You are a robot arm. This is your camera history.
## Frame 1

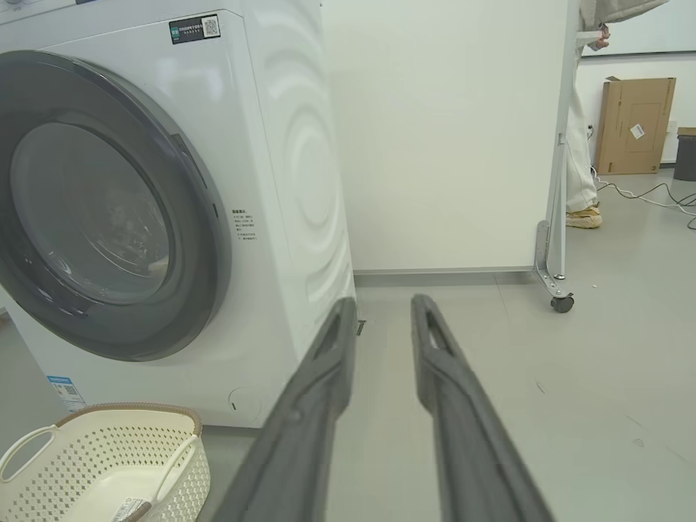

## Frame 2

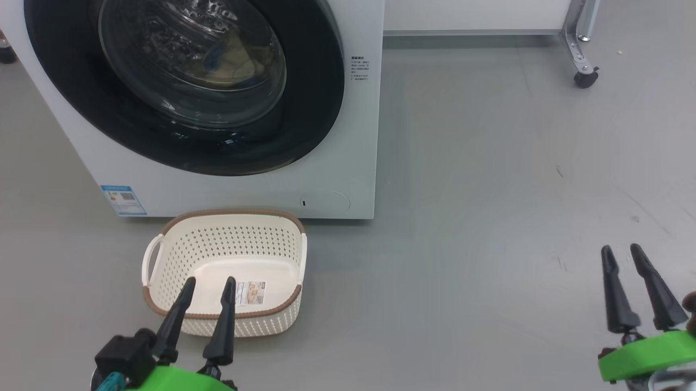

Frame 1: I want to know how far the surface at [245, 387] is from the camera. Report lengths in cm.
The image puts the surface at [245, 387] at a depth of 68.4 centimetres.

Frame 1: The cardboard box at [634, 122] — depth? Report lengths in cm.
From where the picture was taken, the cardboard box at [634, 122] is about 252.5 centimetres away.

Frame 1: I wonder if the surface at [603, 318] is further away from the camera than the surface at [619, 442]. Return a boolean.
True

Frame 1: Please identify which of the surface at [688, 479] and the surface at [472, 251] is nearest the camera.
In the depth comparison of the surface at [688, 479] and the surface at [472, 251], the closer one is the surface at [688, 479].

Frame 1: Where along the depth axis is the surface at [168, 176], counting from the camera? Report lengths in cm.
The camera sees the surface at [168, 176] at a depth of 50.5 centimetres.

